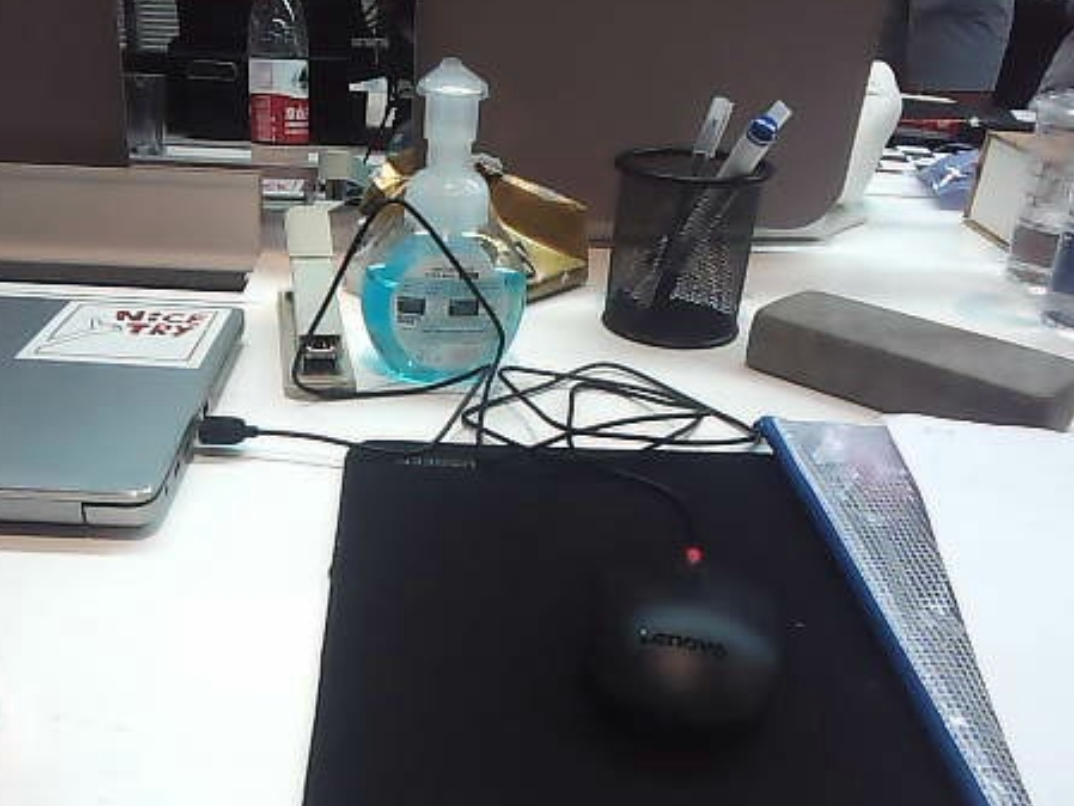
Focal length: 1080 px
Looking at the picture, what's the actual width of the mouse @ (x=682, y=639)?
About 0.061 metres

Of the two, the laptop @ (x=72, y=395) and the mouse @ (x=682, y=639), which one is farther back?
The laptop

